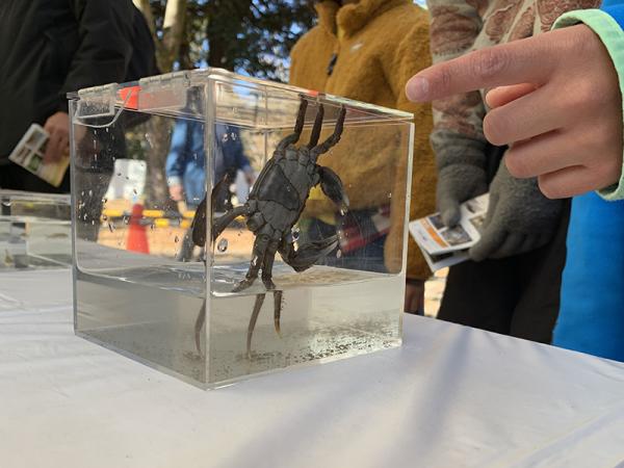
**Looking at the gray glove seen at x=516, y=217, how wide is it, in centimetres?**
9.3 centimeters

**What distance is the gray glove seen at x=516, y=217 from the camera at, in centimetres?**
110.3 centimeters

